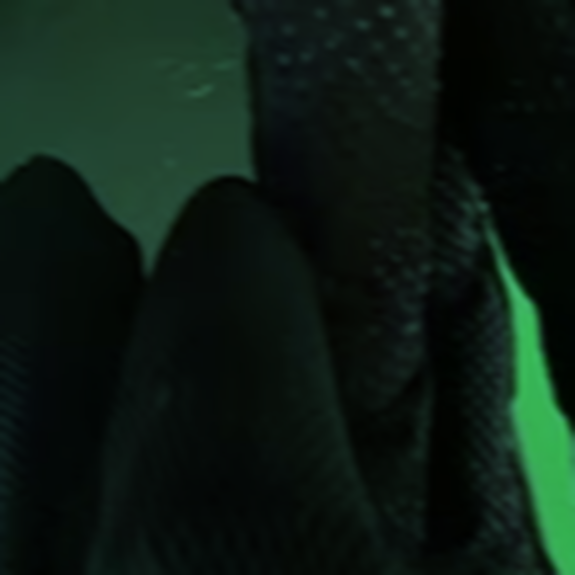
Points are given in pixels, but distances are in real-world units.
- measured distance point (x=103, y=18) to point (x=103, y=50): 0.007 m.
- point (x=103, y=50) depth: 0.116 m.
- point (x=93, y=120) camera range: 0.131 m.
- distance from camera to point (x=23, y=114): 0.118 m.
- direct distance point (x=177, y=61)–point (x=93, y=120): 0.020 m.
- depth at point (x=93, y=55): 0.116 m.
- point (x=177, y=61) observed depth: 0.130 m.
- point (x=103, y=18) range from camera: 0.110 m.
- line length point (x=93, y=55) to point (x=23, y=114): 0.016 m.
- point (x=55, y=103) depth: 0.121 m.
